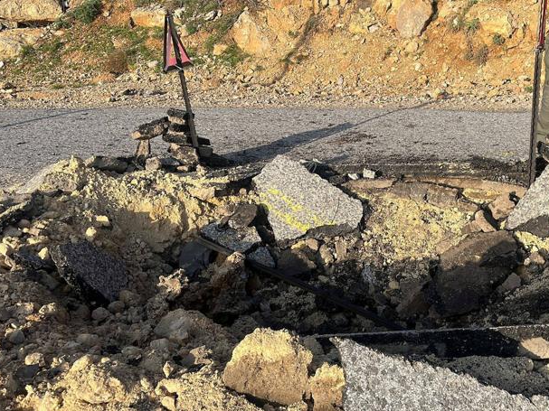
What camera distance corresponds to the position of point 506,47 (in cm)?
1071

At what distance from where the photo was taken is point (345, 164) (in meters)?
6.52

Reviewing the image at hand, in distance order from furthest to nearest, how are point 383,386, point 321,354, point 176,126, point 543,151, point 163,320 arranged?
1. point 176,126
2. point 543,151
3. point 163,320
4. point 321,354
5. point 383,386

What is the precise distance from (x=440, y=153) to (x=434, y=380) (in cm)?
474

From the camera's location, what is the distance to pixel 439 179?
6.02 metres

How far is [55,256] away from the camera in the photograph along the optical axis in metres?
4.30

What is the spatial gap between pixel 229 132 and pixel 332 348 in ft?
18.9

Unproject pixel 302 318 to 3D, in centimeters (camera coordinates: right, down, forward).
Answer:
(28, 114, 503)

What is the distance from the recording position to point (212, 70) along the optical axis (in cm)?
1227

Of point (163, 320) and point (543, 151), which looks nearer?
point (163, 320)

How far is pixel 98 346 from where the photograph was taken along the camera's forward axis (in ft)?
11.5

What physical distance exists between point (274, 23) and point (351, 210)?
8528 mm

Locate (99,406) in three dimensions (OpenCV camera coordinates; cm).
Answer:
(-99, 113, 282)

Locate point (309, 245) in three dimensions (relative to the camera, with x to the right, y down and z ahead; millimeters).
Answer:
(391, 441, 5550)

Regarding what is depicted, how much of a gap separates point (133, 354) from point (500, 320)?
3344 millimetres

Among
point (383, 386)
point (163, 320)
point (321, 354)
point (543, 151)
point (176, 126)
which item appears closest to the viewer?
point (383, 386)

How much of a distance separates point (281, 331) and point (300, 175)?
10.2ft

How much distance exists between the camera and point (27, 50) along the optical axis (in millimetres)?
14007

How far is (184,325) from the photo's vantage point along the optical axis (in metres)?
3.77

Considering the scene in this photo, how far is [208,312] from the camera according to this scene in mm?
4848

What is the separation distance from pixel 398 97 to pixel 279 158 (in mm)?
5117

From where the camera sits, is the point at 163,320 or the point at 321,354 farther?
the point at 163,320

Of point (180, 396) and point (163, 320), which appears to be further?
point (163, 320)
